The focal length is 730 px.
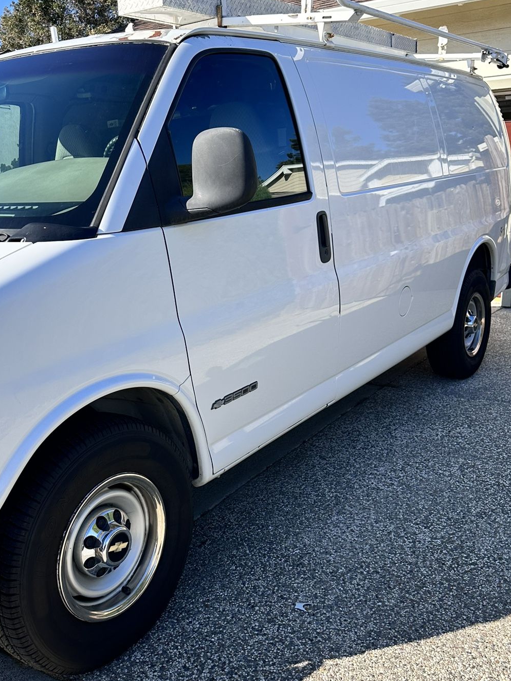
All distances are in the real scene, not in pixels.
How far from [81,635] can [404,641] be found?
1.20 m

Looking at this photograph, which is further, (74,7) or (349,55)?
(74,7)

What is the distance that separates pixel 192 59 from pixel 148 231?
80cm

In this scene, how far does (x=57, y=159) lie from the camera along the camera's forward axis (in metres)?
2.74

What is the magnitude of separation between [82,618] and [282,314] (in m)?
1.50

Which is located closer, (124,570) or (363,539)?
(124,570)

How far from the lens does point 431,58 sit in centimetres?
544

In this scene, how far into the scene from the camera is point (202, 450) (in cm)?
294

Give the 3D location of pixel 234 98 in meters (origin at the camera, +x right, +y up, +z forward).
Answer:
(-0.09, 1.03, 3.12)

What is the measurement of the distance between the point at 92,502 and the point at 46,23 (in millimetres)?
36651

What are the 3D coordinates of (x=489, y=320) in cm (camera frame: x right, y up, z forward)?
(191, 17, 611)

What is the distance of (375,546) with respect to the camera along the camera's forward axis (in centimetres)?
345

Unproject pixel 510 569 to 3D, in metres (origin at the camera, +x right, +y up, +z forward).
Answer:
(1.11, -1.00, 3.27)

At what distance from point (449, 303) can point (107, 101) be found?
10.6 ft

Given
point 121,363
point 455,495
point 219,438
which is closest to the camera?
point 121,363

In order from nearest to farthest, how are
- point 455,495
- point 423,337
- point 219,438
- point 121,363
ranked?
point 121,363, point 219,438, point 455,495, point 423,337

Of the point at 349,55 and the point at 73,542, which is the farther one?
the point at 349,55

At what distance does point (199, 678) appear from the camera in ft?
8.53

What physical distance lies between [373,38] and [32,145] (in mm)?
2813

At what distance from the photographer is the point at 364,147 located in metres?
3.97

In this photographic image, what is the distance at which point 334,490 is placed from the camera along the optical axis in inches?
158

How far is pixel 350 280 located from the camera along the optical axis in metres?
3.79

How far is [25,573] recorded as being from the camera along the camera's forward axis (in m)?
2.24
